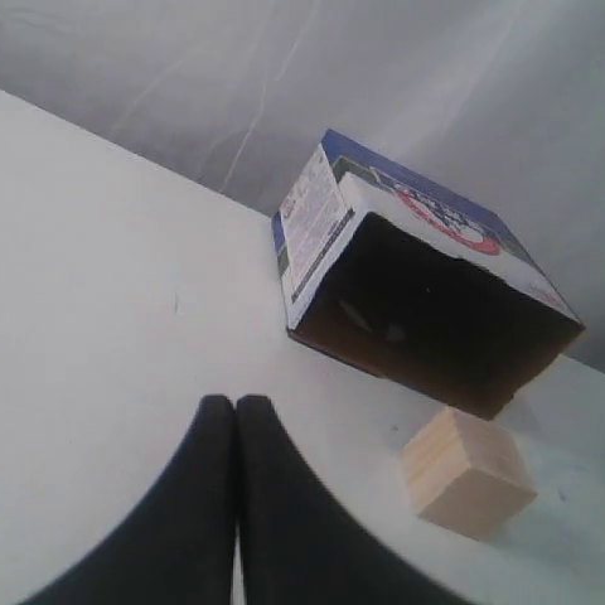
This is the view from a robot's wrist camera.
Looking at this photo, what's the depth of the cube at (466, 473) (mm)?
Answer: 422 mm
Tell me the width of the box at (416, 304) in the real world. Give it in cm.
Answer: 31.5 cm
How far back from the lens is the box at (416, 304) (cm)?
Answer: 56.5 cm
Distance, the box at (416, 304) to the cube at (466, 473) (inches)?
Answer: 7.0 in
